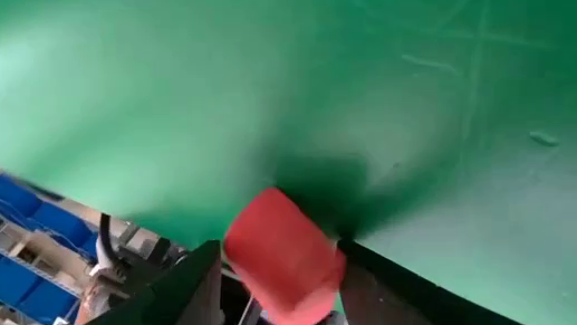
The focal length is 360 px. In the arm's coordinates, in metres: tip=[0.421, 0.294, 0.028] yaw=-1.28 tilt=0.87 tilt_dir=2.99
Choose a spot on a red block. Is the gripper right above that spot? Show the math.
Red block: at (284, 260)
Going straight down, the gripper lands at: (277, 253)
Error right in the image ≈ 0.003 m
Error up in the image ≈ 0.010 m
Image right, in the arm's axes = (cos(yaw), sin(yaw)) = (cos(-1.28), sin(-1.28)) = (0.287, -0.958)
Image up, in the arm's axes = (-sin(yaw), cos(yaw)) = (0.958, 0.287)
Move = error right × image right + error up × image up = 0.003 × (0.287, -0.958) + 0.010 × (0.958, 0.287) = (0.010, 0.000) m
New position = tip + move = (0.421, 0.294) + (0.010, 0.000) = (0.431, 0.294) m
Length of the move = √(0.010² + 0.000²) = 0.010 m
Lined up (within 0.02 m)? 0.010 < 0.02, so yes
